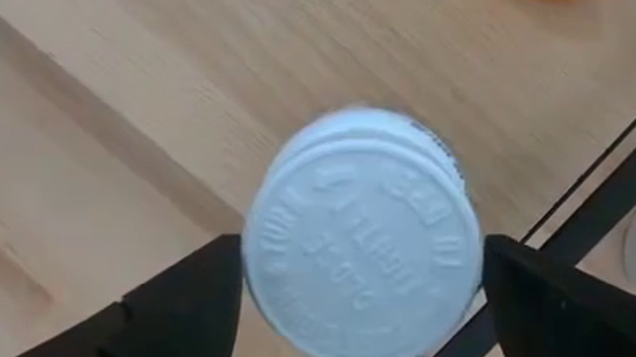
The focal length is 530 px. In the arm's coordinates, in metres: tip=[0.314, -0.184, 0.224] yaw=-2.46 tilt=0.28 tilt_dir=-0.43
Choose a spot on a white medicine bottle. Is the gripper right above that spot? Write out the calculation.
White medicine bottle: at (362, 250)
Going straight down, the gripper lands at: (370, 255)
Gap right in the picture: about -0.002 m
Gap up in the picture: about 0.004 m
Picture right, in the arm's axes = (cos(yaw), sin(yaw)) = (cos(-2.46), sin(-2.46)) = (-0.777, -0.630)
Picture up, in the arm's axes = (-sin(yaw), cos(yaw)) = (0.630, -0.777)
Move = gap right * picture right + gap up * picture up = -0.002 * (-0.777, -0.630) + 0.004 * (0.630, -0.777) = (0.004, -0.002) m
Target = tip + move = (0.314, -0.184) + (0.004, -0.002) = (0.318, -0.186) m
Length of the move = sqrt(0.004^2 + (-0.002)^2) = 0.004 m
Lined up (within 0.02 m)? 0.004 < 0.02, so yes
